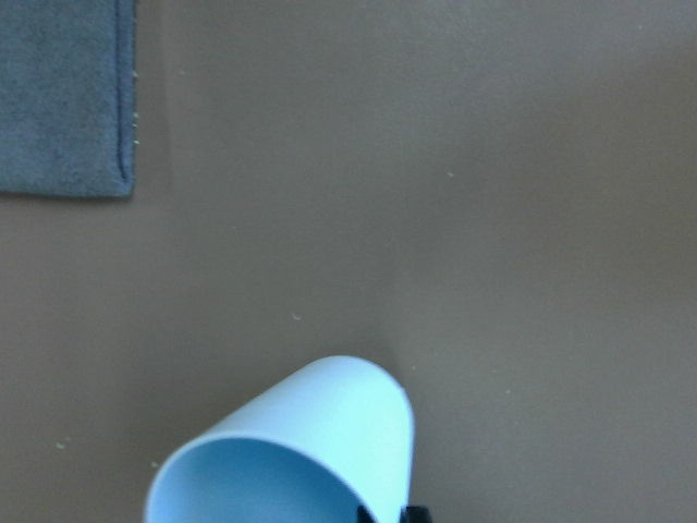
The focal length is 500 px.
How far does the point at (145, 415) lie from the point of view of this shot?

23.5 centimetres

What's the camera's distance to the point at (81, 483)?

24.1 centimetres

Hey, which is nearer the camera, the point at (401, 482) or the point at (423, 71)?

the point at (401, 482)

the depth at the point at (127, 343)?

23.2 centimetres

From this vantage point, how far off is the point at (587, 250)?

21.5 centimetres

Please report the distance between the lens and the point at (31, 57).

21.3 centimetres

